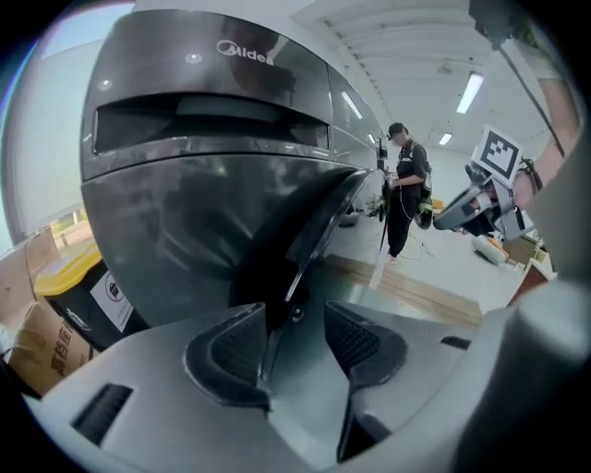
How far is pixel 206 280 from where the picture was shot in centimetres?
9.0

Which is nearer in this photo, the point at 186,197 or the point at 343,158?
the point at 186,197

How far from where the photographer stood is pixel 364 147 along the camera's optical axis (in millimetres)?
198

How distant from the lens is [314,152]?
12.5cm

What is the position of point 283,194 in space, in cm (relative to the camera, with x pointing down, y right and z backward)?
(-3.5, -1.0, -11.4)

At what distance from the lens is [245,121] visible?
0.075 metres

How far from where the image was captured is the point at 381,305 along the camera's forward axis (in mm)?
735

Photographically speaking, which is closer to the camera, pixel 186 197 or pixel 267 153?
pixel 186 197

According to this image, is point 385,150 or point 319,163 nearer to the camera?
point 319,163

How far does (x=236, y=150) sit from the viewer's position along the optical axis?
0.257 ft

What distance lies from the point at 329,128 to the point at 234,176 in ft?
0.389

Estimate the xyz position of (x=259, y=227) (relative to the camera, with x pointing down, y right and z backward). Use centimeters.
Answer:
(-0.7, -2.8, -10.9)

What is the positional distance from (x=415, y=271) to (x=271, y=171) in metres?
2.063

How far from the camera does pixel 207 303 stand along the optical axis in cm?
9.5

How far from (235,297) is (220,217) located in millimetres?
70

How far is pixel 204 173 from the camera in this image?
2.78 inches

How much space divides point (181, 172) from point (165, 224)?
0.032 m

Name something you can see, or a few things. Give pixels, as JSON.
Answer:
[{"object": "door", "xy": [319, 232]}]
